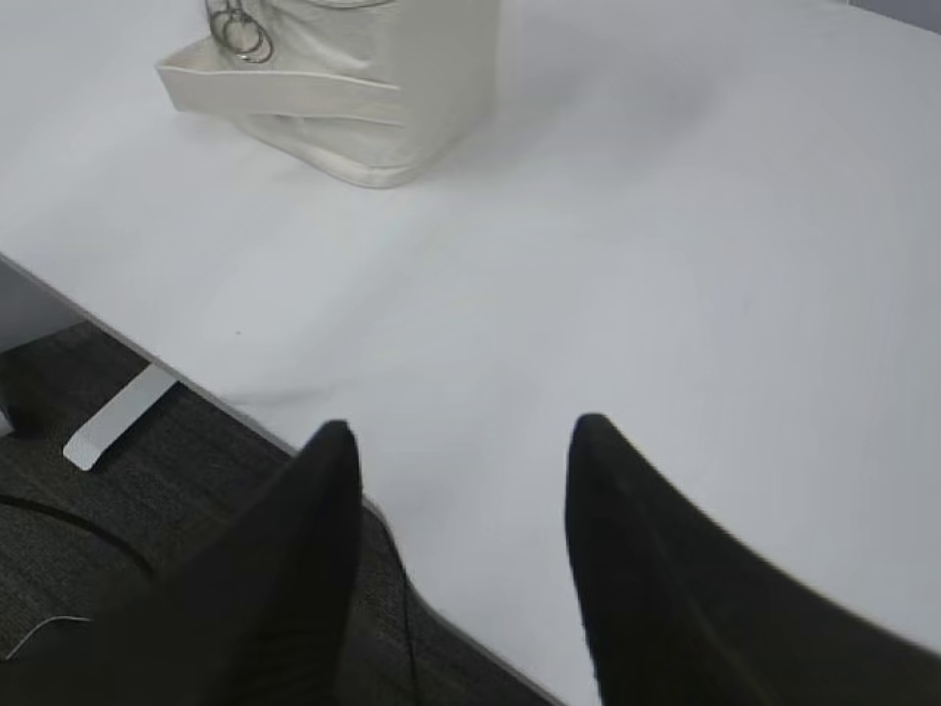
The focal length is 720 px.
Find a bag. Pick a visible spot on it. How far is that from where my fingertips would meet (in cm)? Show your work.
Where the fingertips would meet: pixel (466, 477), depth ≈ 12.1 cm
Bag: pixel (360, 87), depth ≈ 40.5 cm
Forward = object depth - fingertip depth = 40.5 - 12.1 = 28.4 cm
Right of the fingertips ≈ -6.2 cm
Down from the fingertips ≈ -15.9 cm
Total distance = √(forward² + right² + down²) = √(28.4² + (-6.2)² + (-15.9)²) = 33.1 cm
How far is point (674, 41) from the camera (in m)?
0.53
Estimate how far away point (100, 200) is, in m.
0.46
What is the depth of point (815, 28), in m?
0.53
